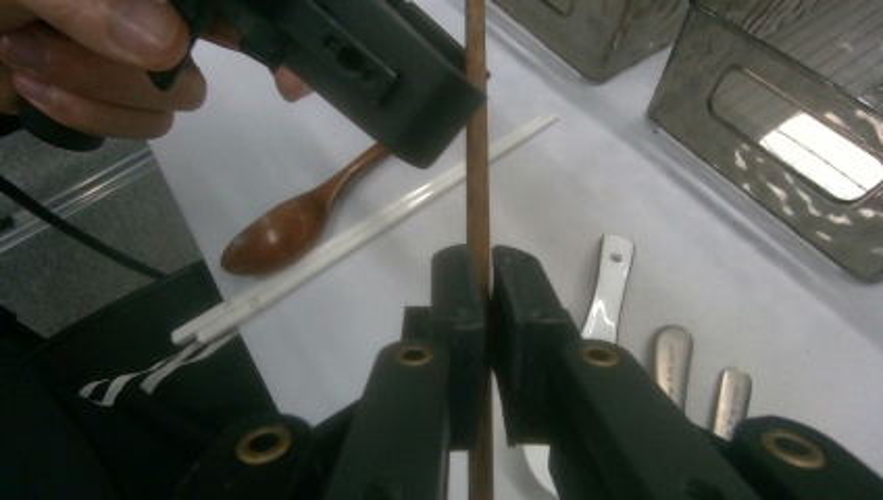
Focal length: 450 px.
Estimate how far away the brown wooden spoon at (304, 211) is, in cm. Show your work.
True size ≈ 2.6 cm
Endpoints: (295, 197), (320, 234)
Size in pixels = √((320 - 295)² + (234 - 197)²) = 45 px
Depth = focal length · true size / size in pixels = 450 · 2.6 / 45 = 26.0 cm
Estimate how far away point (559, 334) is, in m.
0.070
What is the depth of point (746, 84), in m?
0.216
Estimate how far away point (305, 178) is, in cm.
28.1
